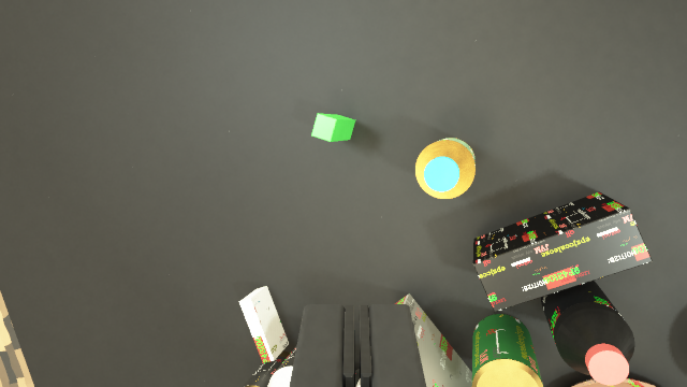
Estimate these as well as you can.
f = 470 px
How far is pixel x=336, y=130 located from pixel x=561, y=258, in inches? ~10.1 inches
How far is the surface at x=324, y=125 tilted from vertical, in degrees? ~90 deg
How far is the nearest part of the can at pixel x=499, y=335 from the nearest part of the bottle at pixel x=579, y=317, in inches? ~1.0 inches
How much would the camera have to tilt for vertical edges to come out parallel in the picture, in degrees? ~72 deg
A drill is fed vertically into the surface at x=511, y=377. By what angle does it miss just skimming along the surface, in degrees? ~90 deg
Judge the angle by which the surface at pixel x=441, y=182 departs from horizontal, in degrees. ~0 deg
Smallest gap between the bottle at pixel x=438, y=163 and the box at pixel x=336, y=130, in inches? ~3.8 inches
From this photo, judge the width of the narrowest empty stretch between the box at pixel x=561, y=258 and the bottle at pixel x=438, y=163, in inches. ~2.6 inches
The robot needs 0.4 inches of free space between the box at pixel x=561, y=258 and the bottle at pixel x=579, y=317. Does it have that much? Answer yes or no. yes
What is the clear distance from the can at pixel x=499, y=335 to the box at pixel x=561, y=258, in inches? ~1.7 inches
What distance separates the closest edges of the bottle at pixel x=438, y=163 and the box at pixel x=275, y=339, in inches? ~10.4 inches
